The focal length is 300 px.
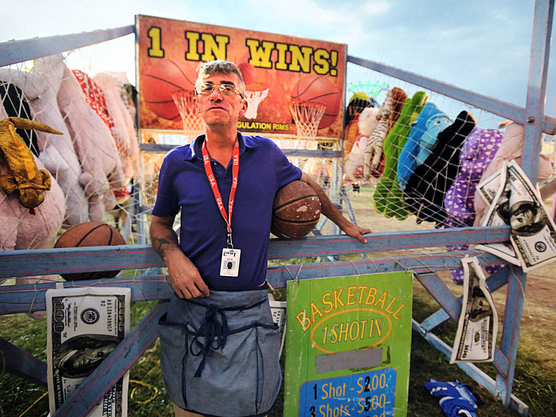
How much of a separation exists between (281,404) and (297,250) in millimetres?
1524

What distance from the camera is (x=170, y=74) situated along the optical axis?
3.95 metres

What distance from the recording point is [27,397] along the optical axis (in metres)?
2.44

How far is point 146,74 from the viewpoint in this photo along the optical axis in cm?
389

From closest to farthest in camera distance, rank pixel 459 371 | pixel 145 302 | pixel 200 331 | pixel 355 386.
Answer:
pixel 200 331 → pixel 355 386 → pixel 459 371 → pixel 145 302

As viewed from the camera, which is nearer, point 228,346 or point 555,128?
point 228,346

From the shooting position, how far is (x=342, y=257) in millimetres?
5793

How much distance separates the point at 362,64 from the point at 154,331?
3.35 meters

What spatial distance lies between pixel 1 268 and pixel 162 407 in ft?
5.27

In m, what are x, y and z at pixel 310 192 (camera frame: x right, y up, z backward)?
(0.18, 0.08, -1.60)

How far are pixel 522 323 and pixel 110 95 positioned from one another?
234 inches

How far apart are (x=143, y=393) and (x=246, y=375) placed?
1655mm

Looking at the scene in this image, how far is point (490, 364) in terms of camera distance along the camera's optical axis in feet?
9.14

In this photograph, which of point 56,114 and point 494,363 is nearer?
point 494,363

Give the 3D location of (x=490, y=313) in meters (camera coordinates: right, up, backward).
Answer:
(1.49, -0.73, -2.07)

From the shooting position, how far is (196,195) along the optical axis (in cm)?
138

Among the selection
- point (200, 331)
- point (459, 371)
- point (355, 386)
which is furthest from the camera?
point (459, 371)

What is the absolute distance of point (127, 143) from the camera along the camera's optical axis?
4.44 metres

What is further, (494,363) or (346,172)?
(346,172)

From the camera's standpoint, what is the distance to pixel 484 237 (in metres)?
2.05

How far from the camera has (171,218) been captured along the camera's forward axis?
1551 millimetres

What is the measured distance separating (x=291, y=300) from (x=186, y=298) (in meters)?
0.60

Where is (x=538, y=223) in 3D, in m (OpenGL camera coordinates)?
(1.83, -0.10, -2.07)
